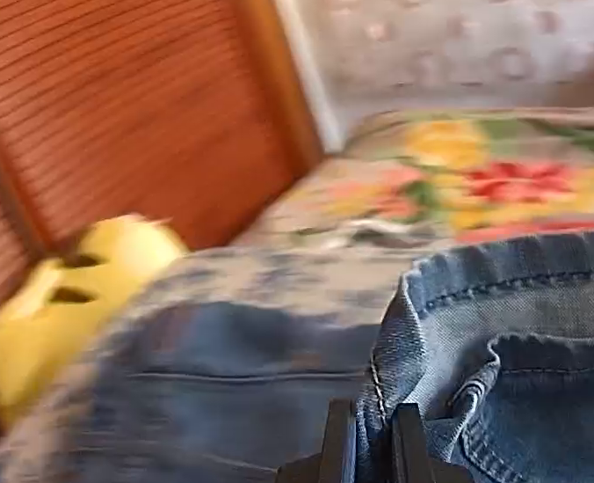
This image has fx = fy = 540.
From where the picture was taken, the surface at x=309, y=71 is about 2.3 meters away.
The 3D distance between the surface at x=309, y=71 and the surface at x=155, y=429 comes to 2.2 meters.
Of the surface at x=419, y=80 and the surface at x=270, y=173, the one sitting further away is the surface at x=419, y=80.
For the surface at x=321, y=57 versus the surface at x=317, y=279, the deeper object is the surface at x=321, y=57.
